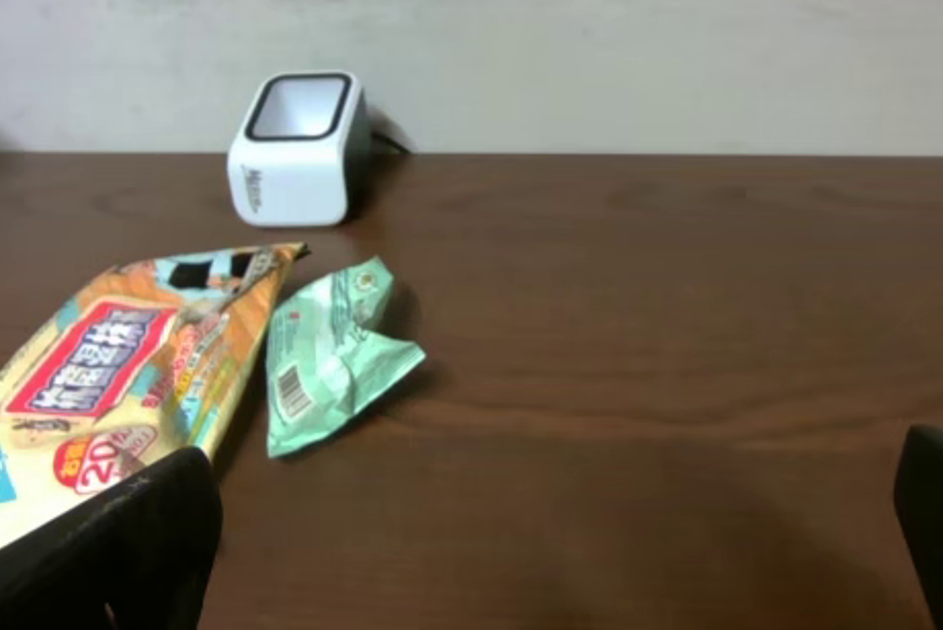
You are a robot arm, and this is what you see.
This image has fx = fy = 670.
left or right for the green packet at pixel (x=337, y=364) left
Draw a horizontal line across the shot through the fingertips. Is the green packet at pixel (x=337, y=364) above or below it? above
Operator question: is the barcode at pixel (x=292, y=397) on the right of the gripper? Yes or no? no
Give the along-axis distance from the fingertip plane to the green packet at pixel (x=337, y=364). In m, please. 0.190 metres
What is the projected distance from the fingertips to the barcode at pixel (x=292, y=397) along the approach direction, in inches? 7.2 inches
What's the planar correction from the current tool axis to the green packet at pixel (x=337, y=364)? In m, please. 0.098 metres to the left, 0.104 metres down
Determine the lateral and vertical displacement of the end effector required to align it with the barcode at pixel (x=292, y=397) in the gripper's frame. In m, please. 0.119 metres to the left, 0.117 metres down
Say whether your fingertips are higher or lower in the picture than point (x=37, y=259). lower
